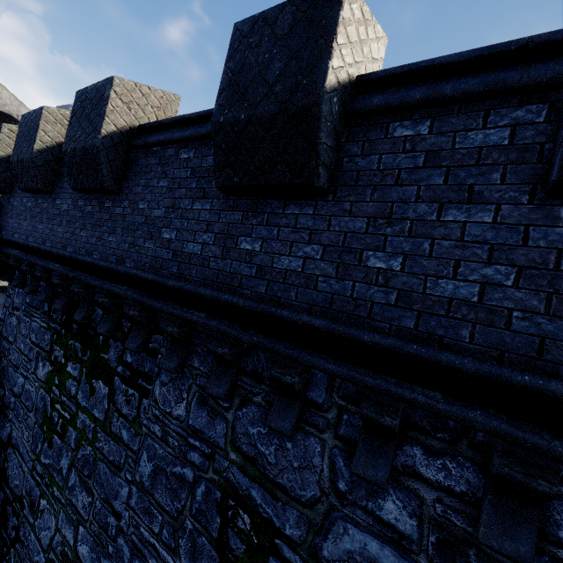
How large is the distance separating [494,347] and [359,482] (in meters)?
1.88

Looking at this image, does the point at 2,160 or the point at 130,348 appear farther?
the point at 2,160

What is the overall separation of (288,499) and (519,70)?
176 inches

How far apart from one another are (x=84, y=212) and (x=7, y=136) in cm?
515

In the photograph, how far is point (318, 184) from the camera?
103 inches

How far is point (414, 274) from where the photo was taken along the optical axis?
2.32 metres

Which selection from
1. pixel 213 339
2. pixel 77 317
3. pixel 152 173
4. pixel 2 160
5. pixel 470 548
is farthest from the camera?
pixel 2 160

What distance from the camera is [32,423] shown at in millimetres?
6609

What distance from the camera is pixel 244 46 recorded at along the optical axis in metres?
2.99

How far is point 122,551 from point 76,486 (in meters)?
1.70

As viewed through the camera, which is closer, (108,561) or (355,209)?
(355,209)

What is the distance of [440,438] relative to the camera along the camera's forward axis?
2496 mm

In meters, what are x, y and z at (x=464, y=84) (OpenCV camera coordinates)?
(1.46, -1.58, 2.25)

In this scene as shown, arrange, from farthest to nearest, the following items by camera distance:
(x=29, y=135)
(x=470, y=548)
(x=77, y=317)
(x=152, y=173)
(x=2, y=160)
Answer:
(x=2, y=160) → (x=29, y=135) → (x=77, y=317) → (x=152, y=173) → (x=470, y=548)

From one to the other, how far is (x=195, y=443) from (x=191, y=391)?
0.70 m

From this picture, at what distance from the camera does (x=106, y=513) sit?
476cm

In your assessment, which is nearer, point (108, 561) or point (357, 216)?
point (357, 216)

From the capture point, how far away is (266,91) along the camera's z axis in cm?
274

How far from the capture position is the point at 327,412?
9.99 ft

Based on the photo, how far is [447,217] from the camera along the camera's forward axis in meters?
2.25

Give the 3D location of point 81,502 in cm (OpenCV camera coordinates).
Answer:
(-369, 407, 518)

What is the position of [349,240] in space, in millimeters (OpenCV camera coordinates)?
(641, -385, 2646)

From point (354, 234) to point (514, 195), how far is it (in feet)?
3.88
